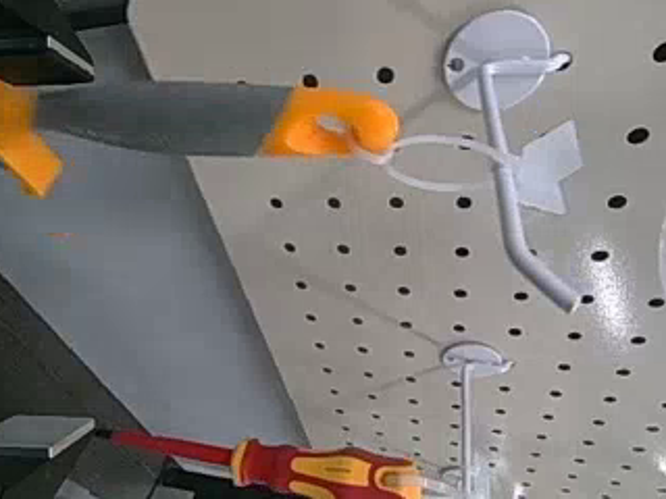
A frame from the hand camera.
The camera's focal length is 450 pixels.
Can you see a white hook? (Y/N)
Y

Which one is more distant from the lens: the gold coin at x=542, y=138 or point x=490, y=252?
gold coin not visible

